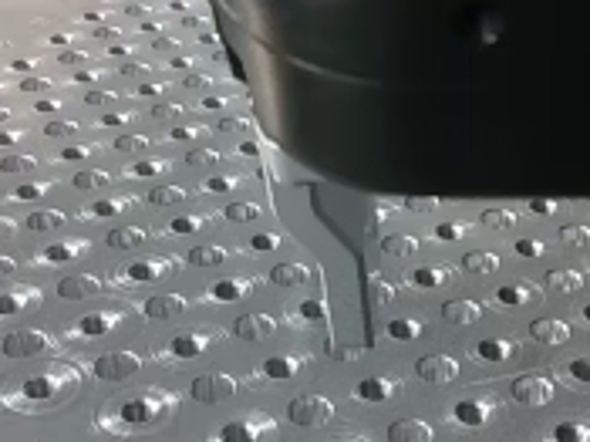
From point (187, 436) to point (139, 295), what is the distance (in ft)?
0.149

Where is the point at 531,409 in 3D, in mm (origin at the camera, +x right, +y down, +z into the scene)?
(46, 37, 196)

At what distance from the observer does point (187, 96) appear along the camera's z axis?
30.8 cm

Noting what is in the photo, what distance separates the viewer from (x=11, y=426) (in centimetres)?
19.6

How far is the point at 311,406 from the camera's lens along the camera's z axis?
200mm

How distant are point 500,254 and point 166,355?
81 millimetres

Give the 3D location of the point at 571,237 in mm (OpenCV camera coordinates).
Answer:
(68, 4, 248)

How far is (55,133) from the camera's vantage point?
0.963ft

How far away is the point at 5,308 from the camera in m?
0.226

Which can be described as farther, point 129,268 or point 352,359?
point 129,268

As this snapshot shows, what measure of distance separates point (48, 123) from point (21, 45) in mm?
52

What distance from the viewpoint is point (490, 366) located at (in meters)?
0.207

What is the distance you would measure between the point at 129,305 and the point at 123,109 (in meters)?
0.089

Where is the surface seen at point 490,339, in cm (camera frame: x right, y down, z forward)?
(4.1, 2.5, 21.4)

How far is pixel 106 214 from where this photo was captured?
0.261 metres

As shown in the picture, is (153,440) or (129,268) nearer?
(153,440)

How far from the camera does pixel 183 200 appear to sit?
260mm

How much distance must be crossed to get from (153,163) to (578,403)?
132 mm

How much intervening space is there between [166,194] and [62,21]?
11.0 centimetres

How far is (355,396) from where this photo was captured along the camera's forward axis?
20.0cm
